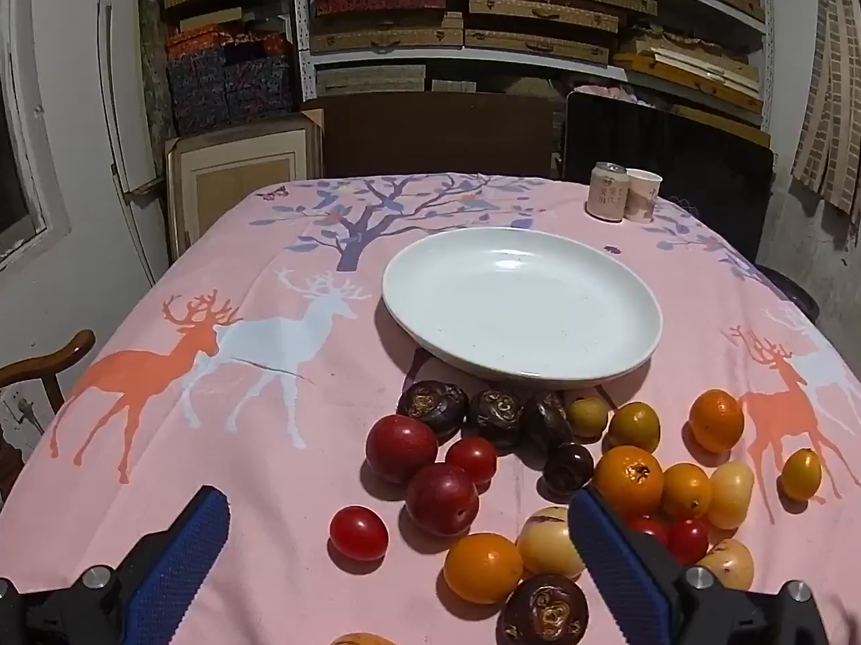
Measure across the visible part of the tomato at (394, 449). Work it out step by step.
Physical size ≈ 4.0 cm
Endpoints: (370, 467), (426, 426)
Size in the image = √((426 − 370)² + (467 − 426)²) = 69 px
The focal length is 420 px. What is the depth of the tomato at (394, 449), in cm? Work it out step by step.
Distance from the camera = focal length × physical size / size in the image = 420 × 4.0 / 69 = 24.3 cm
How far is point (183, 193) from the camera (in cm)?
136.8
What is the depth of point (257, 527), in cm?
21.8
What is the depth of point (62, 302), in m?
1.000
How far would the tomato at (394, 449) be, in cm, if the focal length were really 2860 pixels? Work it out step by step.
Distance from the camera = focal length × physical size / size in the image = 2860 × 4.0 / 69 = 165.8 cm
